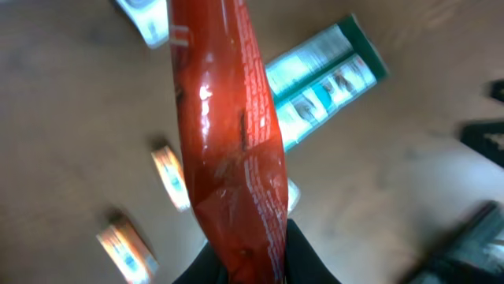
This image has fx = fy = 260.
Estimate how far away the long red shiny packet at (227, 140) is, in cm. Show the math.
True size ≈ 2.6 cm
Endpoints: (181, 146), (280, 135)
Size in pixels = √((280 − 181)² + (146 − 135)²) = 100 px
Distance = focal length × true size ÷ size in pixels = 260 × 2.6 ÷ 100 = 6.8 cm
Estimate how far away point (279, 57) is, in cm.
46.2
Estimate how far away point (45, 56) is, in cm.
37.2
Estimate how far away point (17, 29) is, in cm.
36.8
